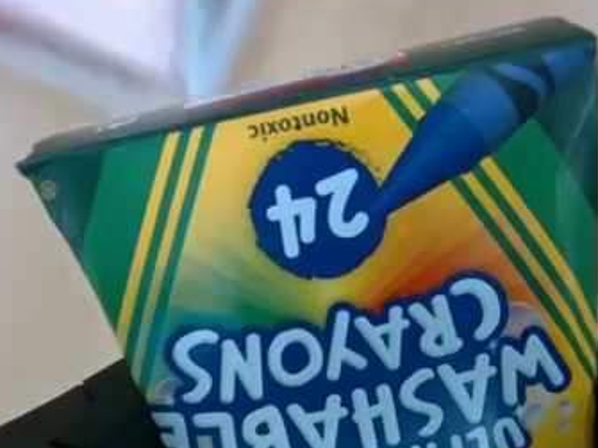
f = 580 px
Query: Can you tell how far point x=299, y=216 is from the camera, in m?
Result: The camera sees point x=299, y=216 at a depth of 0.072 meters.
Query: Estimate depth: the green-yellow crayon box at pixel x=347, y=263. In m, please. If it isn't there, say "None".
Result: Looking through the camera, the green-yellow crayon box at pixel x=347, y=263 is about 0.073 meters away.
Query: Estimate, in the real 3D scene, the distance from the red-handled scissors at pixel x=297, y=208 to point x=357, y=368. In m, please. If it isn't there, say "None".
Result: None
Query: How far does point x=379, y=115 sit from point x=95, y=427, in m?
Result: The distance separating point x=95, y=427 and point x=379, y=115 is roughly 0.049 meters.
